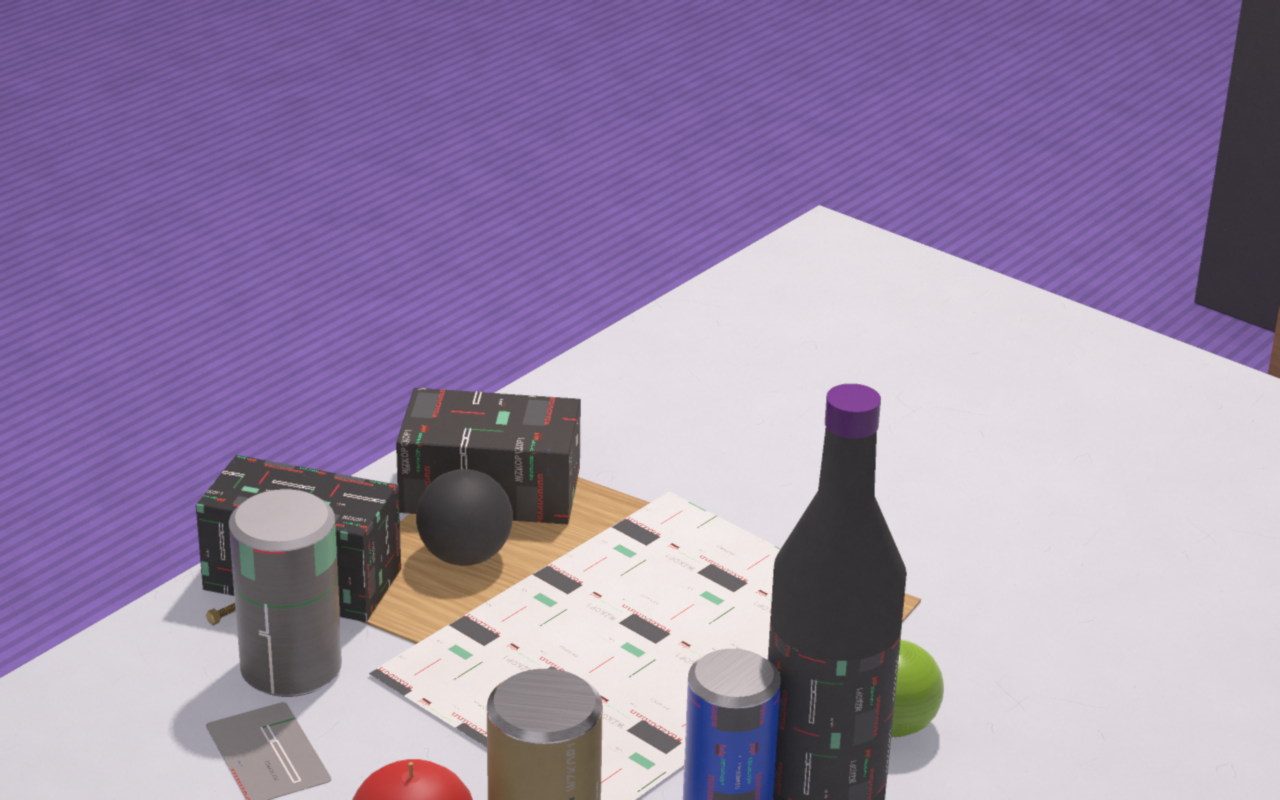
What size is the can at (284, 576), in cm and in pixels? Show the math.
Physical size ~ 13.4 cm
Edges: (279, 490), (293, 696)
Apparent size = sqrt((293 - 279)**2 + (696 - 490)**2) = 206 px
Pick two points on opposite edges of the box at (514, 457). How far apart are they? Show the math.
Physical size ~ 12.9 cm
Edges: (396, 449), (579, 462)
Apparent size = sqrt((579 - 396)**2 + (462 - 449)**2) = 183 px
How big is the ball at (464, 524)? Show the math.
Physical size ~ 6.5 cm
Edges: (464, 469), (464, 565)
Apparent size = 565 - 469 = 96 px
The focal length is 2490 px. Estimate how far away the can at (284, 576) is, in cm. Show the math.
Depth = focal length * physical size / apparent size = 2490 * 13.4 / 206 = 162.0 cm
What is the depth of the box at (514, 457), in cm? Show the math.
Depth = focal length * physical size / apparent size = 2490 * 12.9 / 183 = 175.5 cm
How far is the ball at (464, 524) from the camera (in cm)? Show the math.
Depth = focal length * physical size / apparent size = 2490 * 6.5 / 96 = 168.6 cm
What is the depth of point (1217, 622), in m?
1.698
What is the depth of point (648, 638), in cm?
166.3
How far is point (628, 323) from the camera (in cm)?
202.9
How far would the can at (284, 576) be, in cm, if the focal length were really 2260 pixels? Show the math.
Depth = focal length * physical size / apparent size = 2260 * 13.4 / 206 = 147.0 cm
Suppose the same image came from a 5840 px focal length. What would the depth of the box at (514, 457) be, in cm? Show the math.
Depth = focal length * physical size / apparent size = 5840 * 12.9 / 183 = 411.7 cm
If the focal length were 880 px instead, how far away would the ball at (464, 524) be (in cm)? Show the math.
Depth = focal length * physical size / apparent size = 880 * 6.5 / 96 = 59.6 cm
